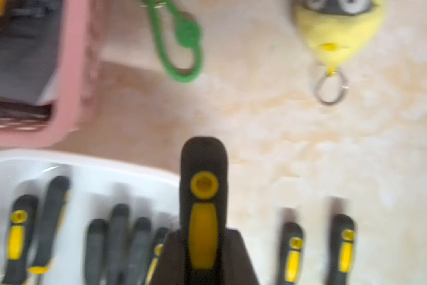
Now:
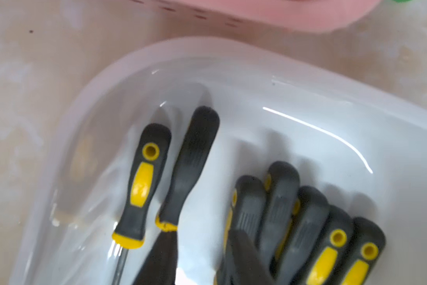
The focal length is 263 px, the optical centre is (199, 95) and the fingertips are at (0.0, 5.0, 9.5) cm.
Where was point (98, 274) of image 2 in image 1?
out of view
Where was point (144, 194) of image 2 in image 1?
[18, 249]
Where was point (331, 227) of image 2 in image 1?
[156, 243]
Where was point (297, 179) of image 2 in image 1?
[127, 215]
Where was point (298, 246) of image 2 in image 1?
[133, 262]
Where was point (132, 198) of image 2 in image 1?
[9, 254]
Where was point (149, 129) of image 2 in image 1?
[18, 200]
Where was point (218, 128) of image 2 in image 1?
[71, 189]
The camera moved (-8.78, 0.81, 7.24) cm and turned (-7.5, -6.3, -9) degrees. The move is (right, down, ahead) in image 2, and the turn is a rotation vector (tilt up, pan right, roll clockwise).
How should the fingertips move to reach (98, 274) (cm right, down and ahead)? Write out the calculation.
Match in image 1: out of view, so can't triangulate
Estimated depth ≈ 14.8 cm
Right of the camera ≈ -5.7 cm
Down from the camera ≈ 9.4 cm
Offset = (right, down, depth) - fingertips = (-5.7, 9.4, 14.8) - (0.0, 5.0, 9.5) = (-5.7, 4.4, 5.3) cm
Between the fingers? no
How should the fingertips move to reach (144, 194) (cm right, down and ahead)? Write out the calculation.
Match in image 1: (18, 249)
Lens distortion: small
With the camera's turn undone = (18, 249) rotated by (7.5, 6.3, 9) degrees = (50, 174)
Parallax in x = 50 - 144 = -94 px
Pixels from centre = 50 - 199 = -149 px
Depth = (focal length · move right - pixels from centre · move ahead) / parallax = (263 · (-8.78) - (-149) · 7.24) / (-94) = (-2309.14 - (-1078.76)) / (-94) = -1230.38 / (-94) = 13.1 cm
Right of the camera ≈ -2.8 cm
Down from the camera ≈ 4.6 cm
Offset = (right, down, depth) - fingertips = (-2.8, 4.6, 13.1) - (0.0, 5.0, 9.5) = (-2.8, -0.4, 3.6) cm
Between the fingers? no
